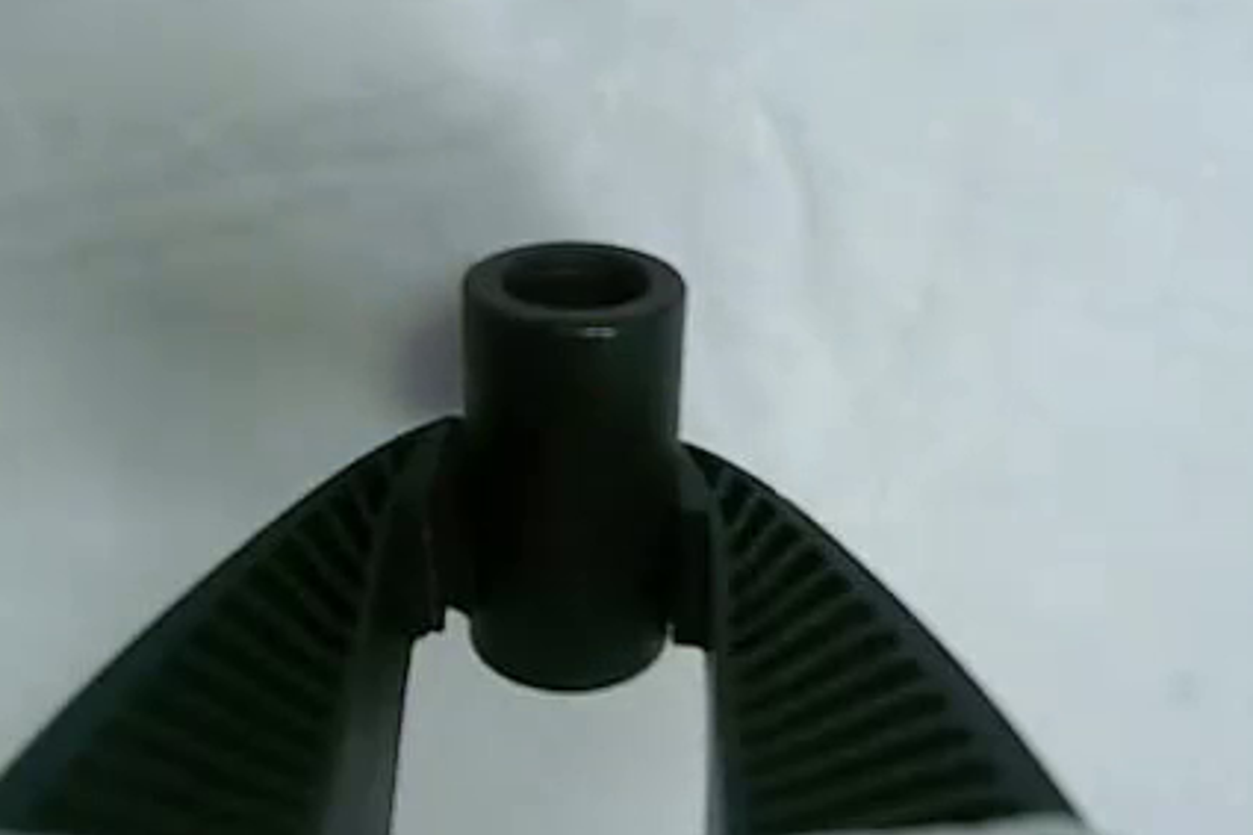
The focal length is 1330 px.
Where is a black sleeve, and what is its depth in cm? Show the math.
Pixel: (573, 435)
Edges: (574, 243), (574, 688)
Size in the image = 688 - 243 = 445 px
Real size ≈ 4.2 cm
Distance = focal length · real size / size in the image = 1330 · 4.2 / 445 = 12.6 cm
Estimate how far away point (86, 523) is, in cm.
14.8
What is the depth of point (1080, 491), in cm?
14.1
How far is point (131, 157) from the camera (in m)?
0.130
